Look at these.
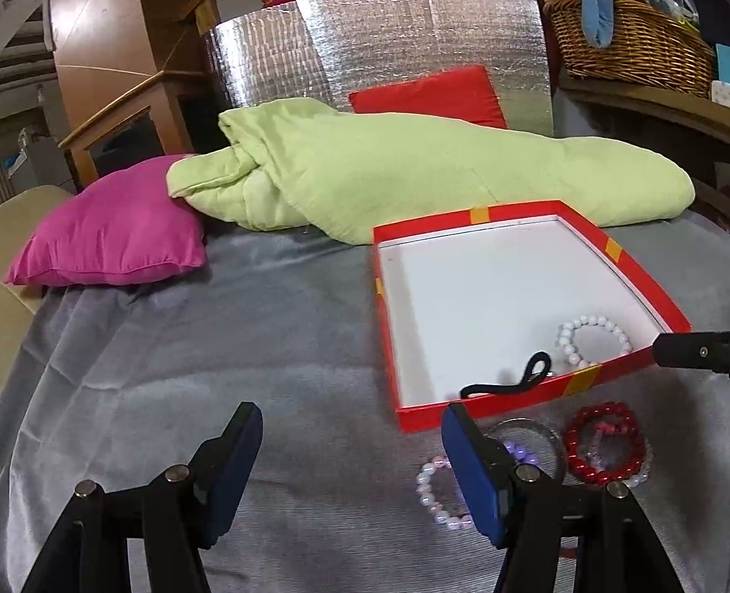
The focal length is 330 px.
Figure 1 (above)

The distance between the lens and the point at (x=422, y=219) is 40cm.
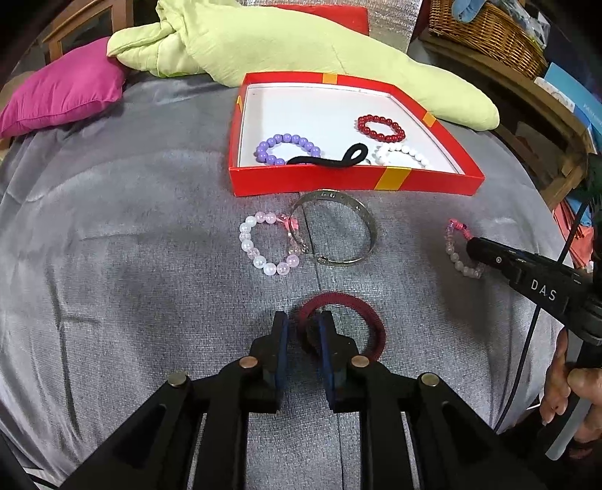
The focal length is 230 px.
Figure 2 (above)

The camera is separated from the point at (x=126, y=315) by 11cm.
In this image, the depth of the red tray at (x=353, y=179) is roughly 18cm.
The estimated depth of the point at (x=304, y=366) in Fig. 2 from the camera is 12cm.
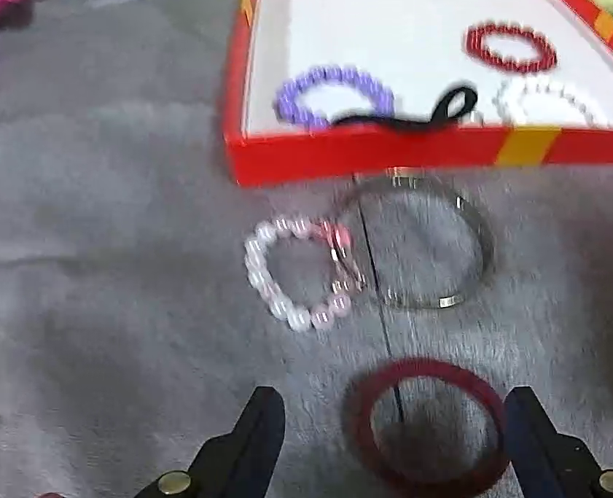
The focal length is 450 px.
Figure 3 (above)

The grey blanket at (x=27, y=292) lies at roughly 17cm from the camera.
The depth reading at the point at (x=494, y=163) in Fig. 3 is 19cm.
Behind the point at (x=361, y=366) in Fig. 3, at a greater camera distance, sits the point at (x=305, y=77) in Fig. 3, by 9cm.
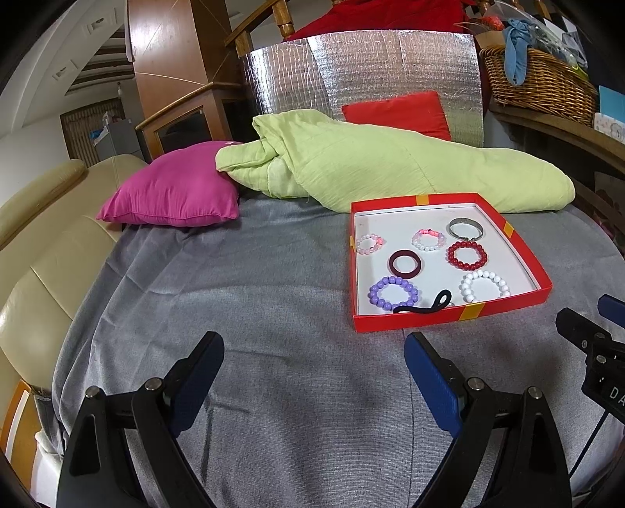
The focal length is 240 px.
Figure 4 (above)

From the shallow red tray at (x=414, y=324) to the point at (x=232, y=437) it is 22cm.
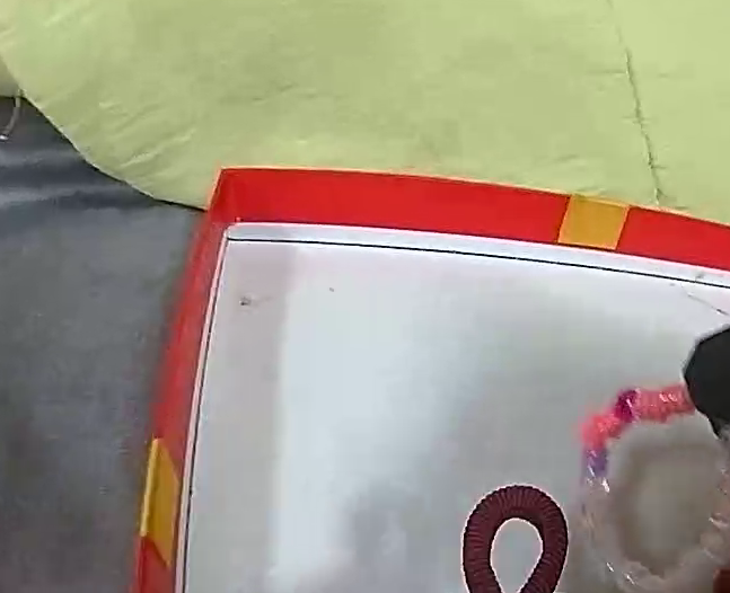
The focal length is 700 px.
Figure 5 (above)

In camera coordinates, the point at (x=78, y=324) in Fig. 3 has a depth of 16cm.
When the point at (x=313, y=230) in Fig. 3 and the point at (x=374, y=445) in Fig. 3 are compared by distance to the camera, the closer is the point at (x=374, y=445) in Fig. 3.
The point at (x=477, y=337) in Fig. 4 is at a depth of 20cm.
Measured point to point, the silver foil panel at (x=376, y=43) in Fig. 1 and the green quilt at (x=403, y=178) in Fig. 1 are 68cm apart.
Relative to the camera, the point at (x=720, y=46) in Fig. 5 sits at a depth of 25cm.
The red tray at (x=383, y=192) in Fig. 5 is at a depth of 24cm.
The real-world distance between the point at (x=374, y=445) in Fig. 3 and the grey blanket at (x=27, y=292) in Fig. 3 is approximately 15cm.
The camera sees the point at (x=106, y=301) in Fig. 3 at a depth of 16cm.
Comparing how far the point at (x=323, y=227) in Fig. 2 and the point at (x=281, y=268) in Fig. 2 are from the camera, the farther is the point at (x=323, y=227) in Fig. 2.
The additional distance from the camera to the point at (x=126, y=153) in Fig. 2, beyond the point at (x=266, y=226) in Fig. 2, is 4cm.
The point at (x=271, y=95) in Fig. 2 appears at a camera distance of 28cm.
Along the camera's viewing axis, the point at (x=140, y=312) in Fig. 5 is 23cm out.
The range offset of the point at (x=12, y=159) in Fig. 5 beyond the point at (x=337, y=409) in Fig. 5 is 9cm.
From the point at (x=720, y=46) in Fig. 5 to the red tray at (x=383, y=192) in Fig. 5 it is 16cm.
